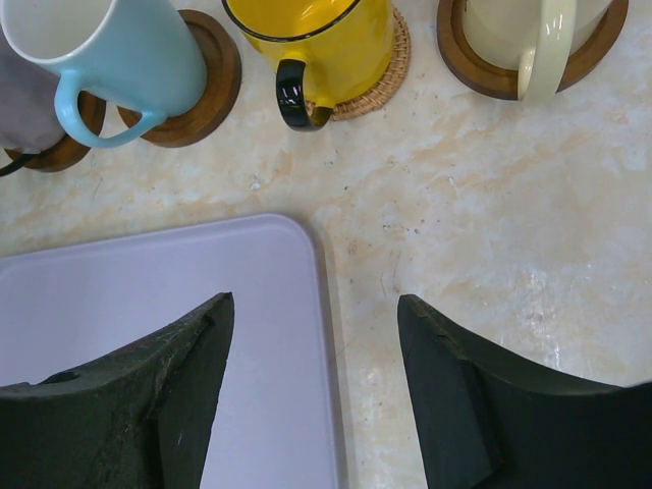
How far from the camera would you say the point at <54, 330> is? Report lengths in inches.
It's 12.9 in away.
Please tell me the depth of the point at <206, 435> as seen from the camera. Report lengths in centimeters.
11.7 cm or so.
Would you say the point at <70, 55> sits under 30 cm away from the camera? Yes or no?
Yes
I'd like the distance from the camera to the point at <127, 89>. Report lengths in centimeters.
That's 24.4 cm.
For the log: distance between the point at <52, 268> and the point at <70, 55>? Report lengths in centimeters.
approx 20.0 cm
